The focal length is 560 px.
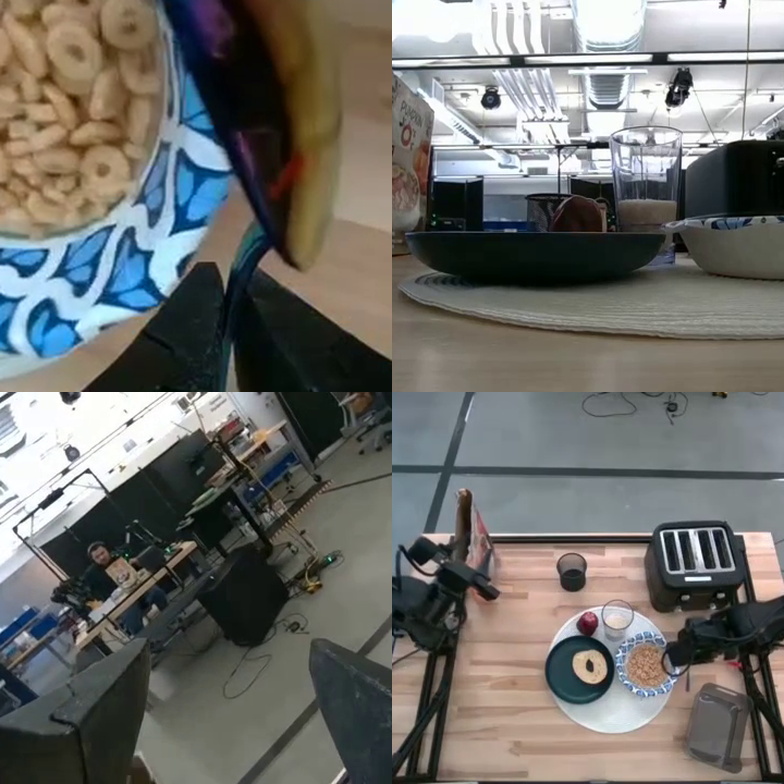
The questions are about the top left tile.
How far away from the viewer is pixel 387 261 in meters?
0.195

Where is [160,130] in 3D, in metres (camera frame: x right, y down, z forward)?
(-0.011, -0.019, 0.164)

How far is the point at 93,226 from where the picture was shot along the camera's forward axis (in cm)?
18.6

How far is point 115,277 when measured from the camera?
0.556ft

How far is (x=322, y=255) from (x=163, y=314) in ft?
0.421

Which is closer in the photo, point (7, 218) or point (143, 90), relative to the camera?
point (143, 90)

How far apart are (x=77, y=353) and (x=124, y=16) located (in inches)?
6.11

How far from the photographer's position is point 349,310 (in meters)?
0.207

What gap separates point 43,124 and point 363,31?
10.3 centimetres

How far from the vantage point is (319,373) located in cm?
6.6

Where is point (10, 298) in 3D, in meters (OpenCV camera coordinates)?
(-0.063, 0.035, 0.188)

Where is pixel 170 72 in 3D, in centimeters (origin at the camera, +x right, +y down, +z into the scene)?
(-0.7, -3.4, 15.7)

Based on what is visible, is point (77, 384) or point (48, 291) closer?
point (48, 291)

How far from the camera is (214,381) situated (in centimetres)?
6.8

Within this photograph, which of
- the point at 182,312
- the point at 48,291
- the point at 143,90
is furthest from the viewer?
the point at 48,291

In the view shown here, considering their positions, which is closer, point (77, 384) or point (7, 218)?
point (7, 218)

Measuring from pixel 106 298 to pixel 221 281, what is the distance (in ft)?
0.265

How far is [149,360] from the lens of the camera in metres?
0.068

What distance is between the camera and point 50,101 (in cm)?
17.6

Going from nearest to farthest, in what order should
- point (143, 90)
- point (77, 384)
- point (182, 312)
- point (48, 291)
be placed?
point (182, 312) < point (143, 90) < point (48, 291) < point (77, 384)

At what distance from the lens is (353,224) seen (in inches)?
7.60

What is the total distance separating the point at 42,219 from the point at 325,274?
0.338ft

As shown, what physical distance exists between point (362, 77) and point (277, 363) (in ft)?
0.387
